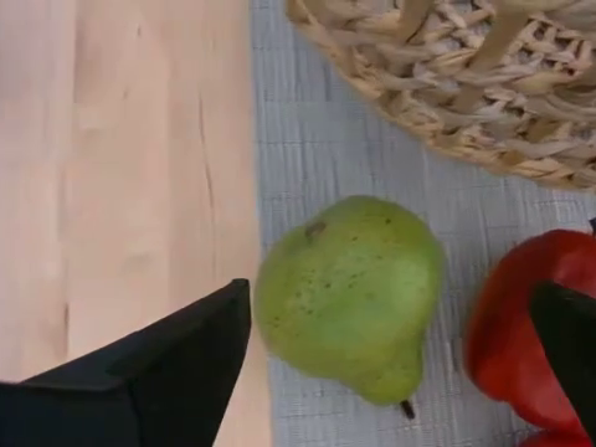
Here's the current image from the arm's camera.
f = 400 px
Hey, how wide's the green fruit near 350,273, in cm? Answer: About 6.7 cm
